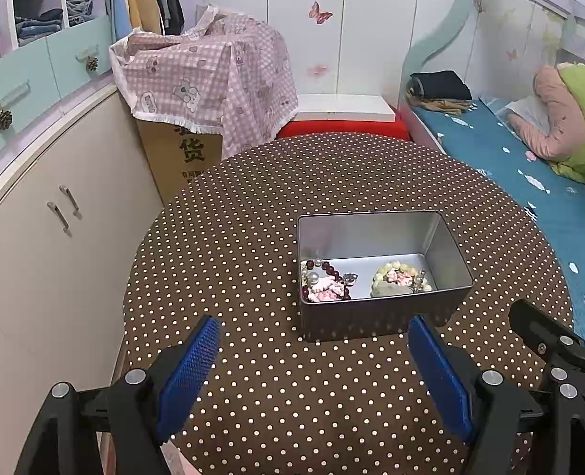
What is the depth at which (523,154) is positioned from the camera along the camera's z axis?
103.8 centimetres

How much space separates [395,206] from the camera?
0.375 m

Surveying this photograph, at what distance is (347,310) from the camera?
212 mm

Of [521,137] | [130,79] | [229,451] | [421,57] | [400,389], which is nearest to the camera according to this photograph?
[229,451]

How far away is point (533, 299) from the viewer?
25.3 centimetres

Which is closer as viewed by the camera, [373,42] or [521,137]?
[521,137]

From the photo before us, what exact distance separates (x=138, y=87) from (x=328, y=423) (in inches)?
43.58

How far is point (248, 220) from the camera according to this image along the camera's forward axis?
36.9cm

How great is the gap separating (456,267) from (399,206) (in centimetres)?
15.8

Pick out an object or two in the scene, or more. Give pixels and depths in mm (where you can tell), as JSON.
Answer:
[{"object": "pink checked cloth", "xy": [211, 76], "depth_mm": 813}, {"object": "round brown polka-dot table", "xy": [268, 228], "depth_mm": 357}, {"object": "red stool", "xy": [343, 128]}, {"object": "open metal tin", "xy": [450, 259], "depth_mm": 244}, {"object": "pale green bead bracelet", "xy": [403, 277]}]

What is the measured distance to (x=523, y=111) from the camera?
1.093 metres

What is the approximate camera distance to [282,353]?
246 millimetres

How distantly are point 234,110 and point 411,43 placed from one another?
1.172m

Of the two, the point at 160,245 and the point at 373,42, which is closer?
the point at 160,245

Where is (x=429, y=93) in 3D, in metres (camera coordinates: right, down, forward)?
(0.688, -0.746, 1.256)

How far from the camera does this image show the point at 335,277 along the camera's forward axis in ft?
0.963

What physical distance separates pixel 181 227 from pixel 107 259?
0.707m

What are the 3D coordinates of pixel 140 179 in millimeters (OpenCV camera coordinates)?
(-624, -236, 1067)
